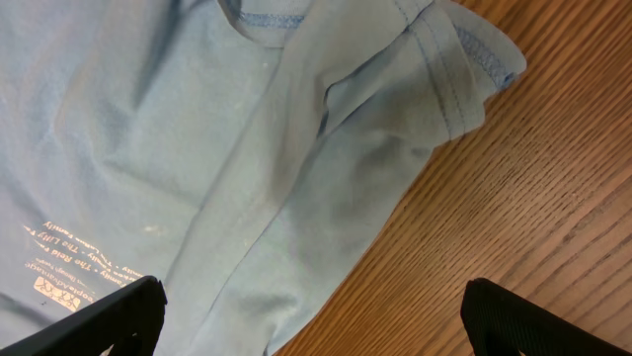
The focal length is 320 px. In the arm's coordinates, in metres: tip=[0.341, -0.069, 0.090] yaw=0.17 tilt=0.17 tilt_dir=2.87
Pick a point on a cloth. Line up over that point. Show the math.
Cloth: at (224, 127)
Where the gripper would land: (340, 179)
Offset right in the image ≈ -0.069 m
Offset up in the image ≈ 0.027 m
Image right, in the arm's axes = (cos(yaw), sin(yaw)) = (cos(0.17), sin(0.17)) = (0.986, 0.169)
Image up, in the arm's axes = (-sin(yaw), cos(yaw)) = (-0.169, 0.986)
Move = offset right · image right + offset up · image up = -0.069 · (0.986, 0.169) + 0.027 · (-0.169, 0.986) = (-0.073, 0.015) m
New position = tip + move = (0.341, -0.069) + (-0.073, 0.015) = (0.268, -0.054) m
Length of the move = √((-0.073)² + 0.015²) = 0.075 m
Already lined up (within 0.02 m)? 0.075 ≥ 0.02, so no
